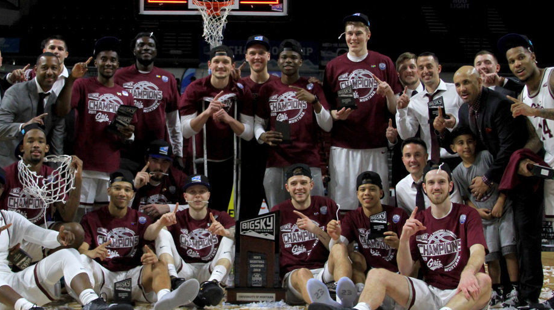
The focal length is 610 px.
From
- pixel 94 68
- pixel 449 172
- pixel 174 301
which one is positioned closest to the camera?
pixel 174 301

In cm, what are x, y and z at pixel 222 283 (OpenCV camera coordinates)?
(-49, 117, 549)

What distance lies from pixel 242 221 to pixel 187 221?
0.63 metres

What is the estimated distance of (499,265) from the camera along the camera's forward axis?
5.70 m

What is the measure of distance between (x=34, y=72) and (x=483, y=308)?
4995mm

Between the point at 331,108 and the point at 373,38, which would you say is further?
the point at 373,38

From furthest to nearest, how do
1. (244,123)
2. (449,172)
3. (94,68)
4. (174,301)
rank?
(94,68) → (244,123) → (449,172) → (174,301)

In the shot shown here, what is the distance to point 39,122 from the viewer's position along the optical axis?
210 inches

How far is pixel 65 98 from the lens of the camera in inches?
225

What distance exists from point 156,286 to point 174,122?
221 cm

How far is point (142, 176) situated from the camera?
589 centimetres

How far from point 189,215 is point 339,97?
6.08 feet

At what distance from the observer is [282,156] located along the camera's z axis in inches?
245

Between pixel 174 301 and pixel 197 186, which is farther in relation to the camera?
pixel 197 186

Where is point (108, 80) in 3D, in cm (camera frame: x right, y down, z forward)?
(-175, -77, 619)

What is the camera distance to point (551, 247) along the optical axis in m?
12.6

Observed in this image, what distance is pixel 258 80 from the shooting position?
654 centimetres

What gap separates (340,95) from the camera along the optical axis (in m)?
5.92

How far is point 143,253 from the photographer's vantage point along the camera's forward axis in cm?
531

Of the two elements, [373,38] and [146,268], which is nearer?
[146,268]

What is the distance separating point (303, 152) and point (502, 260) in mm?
2112

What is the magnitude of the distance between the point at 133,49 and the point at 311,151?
7.48 feet

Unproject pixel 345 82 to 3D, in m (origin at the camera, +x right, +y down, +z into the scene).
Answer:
(0.72, -0.76, 6.37)
